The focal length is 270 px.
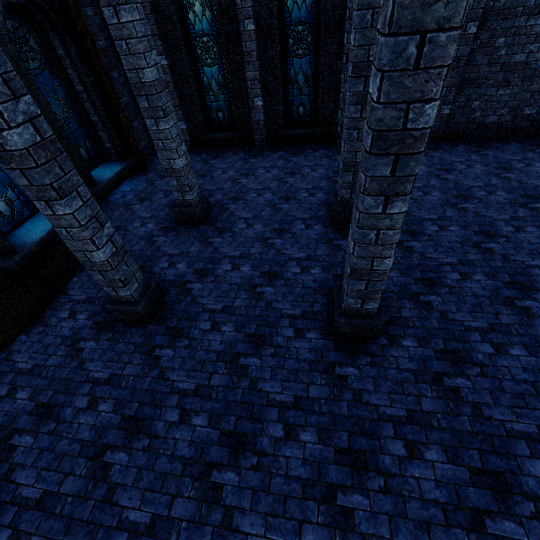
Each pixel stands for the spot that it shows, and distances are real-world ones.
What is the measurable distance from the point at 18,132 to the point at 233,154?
8.05 m

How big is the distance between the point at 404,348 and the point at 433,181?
217 inches

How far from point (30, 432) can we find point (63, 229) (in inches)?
117

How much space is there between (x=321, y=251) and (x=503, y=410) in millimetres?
3815

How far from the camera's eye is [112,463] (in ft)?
11.5

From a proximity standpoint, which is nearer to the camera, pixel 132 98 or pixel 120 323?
pixel 120 323

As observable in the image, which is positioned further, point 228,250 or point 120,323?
point 228,250

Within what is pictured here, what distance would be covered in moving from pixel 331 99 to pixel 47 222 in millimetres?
9149

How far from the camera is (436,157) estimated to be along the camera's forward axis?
27.8ft

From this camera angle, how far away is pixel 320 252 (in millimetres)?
5938

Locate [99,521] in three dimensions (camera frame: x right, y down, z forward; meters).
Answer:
(-1.97, 2.90, 3.12)

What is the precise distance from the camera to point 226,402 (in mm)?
3904

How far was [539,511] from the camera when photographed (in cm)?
282

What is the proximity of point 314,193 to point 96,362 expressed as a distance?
6424mm

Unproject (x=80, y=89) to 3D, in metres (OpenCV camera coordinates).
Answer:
(-5.37, -5.11, 7.65)

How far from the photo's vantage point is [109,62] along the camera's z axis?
862cm

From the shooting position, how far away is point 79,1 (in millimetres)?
7520

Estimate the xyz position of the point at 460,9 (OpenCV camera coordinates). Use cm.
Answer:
(121, -166, 172)

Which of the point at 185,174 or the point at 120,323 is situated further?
the point at 185,174

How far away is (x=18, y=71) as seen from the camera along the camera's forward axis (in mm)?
6012

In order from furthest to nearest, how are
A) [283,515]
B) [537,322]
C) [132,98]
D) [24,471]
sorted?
[132,98]
[537,322]
[24,471]
[283,515]

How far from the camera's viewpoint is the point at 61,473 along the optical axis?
3.49 meters

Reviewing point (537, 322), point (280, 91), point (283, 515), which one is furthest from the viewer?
point (280, 91)
